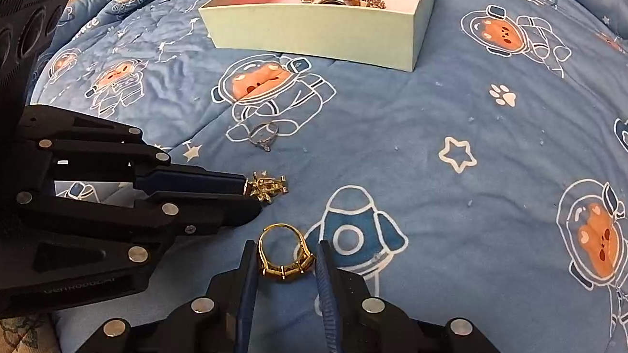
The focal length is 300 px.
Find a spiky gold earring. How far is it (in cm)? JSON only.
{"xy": [268, 188], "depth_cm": 15.2}
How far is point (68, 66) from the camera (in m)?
0.38
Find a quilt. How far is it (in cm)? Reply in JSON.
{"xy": [454, 112], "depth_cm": 15.6}
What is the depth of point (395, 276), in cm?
11.0
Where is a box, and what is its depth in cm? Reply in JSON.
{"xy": [320, 16], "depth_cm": 19.4}
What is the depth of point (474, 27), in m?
0.20
